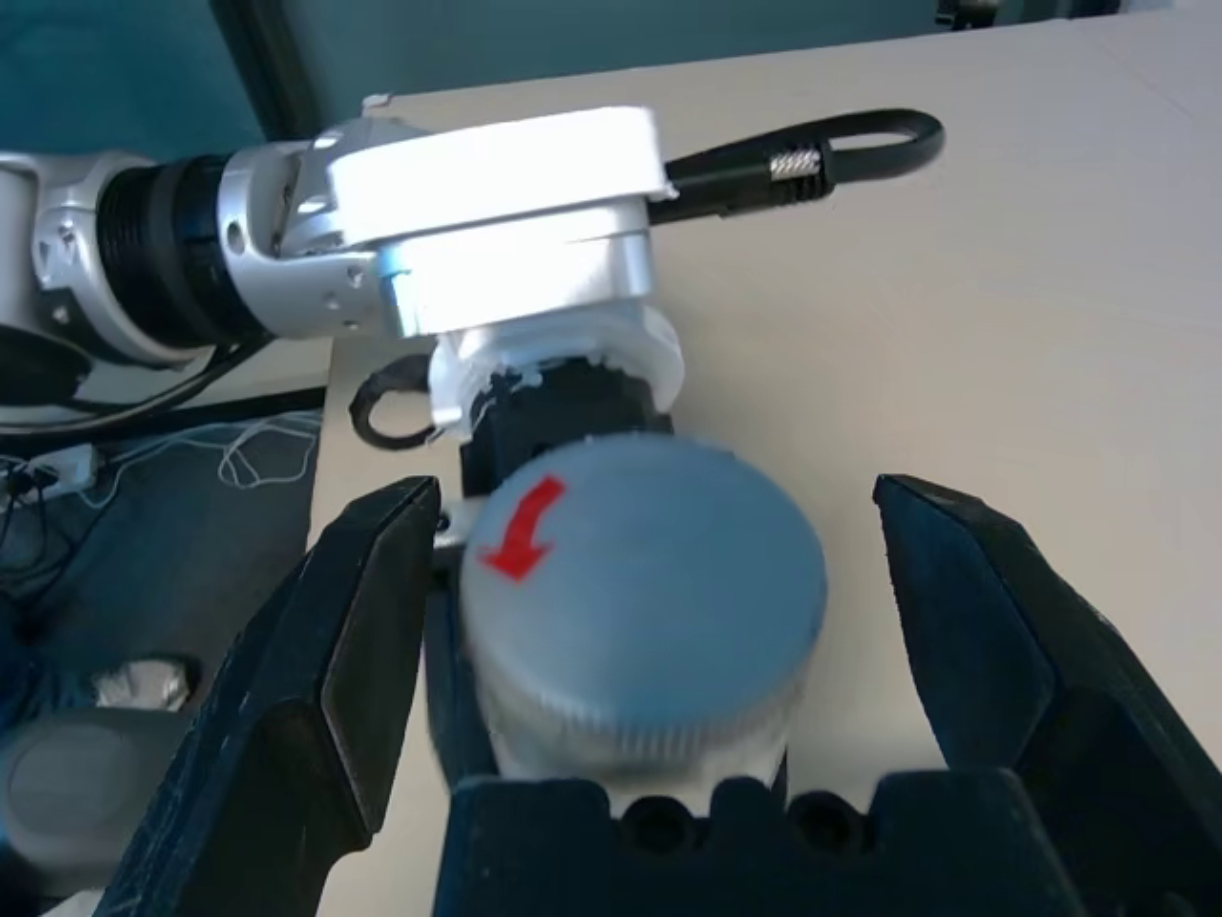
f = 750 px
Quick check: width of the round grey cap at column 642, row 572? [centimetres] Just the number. 5.0
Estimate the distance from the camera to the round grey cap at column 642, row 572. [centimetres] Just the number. 10.7
